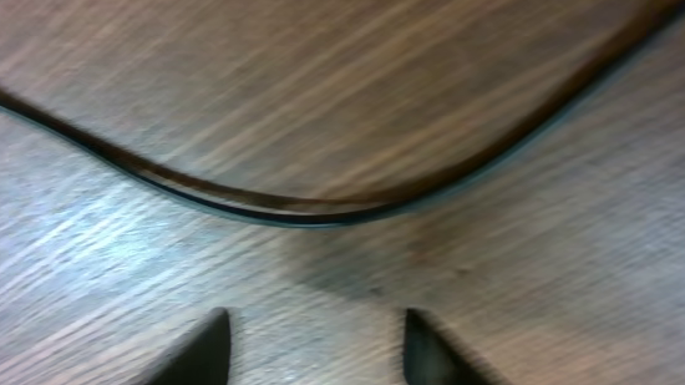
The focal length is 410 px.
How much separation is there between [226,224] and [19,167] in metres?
0.063

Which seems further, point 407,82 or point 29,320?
point 29,320

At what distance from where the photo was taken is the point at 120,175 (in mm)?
110

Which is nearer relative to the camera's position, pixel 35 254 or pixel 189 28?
pixel 189 28

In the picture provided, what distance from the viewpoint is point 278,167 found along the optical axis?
4.20 inches

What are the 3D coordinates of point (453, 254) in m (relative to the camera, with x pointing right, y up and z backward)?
(0.030, -0.017, -0.111)

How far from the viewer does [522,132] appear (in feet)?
0.331

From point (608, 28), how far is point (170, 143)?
111 millimetres

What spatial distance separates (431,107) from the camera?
0.329 ft

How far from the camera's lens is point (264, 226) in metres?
0.112

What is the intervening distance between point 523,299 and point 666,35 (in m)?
0.072

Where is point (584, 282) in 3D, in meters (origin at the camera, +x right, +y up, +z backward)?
(0.064, -0.024, -0.111)

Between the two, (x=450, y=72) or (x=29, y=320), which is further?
(x=29, y=320)

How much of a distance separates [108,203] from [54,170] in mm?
18

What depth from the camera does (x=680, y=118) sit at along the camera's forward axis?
0.098 metres

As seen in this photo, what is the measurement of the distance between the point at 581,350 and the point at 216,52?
127 millimetres

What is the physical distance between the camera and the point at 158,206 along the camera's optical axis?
0.367 ft

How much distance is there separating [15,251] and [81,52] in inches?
2.58

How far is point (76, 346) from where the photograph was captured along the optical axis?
127mm

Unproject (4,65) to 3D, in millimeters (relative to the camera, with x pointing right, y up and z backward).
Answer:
(-91, 34, -103)

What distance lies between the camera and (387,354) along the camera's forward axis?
0.121 m
